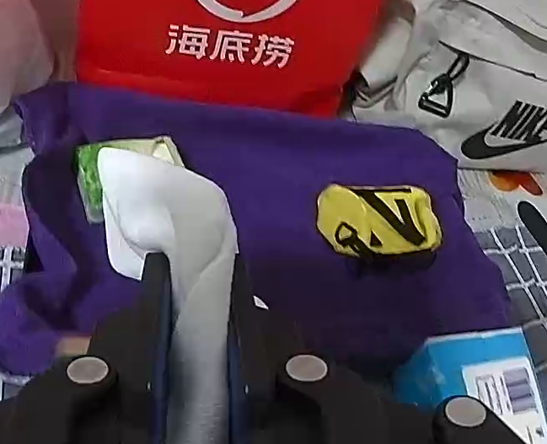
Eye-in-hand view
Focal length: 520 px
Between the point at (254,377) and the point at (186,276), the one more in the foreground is the point at (254,377).
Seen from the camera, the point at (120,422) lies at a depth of 7.2 cm.
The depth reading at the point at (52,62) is 37.1 cm.
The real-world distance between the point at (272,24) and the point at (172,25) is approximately 7.4 cm.
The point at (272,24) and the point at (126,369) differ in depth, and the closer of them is the point at (126,369).
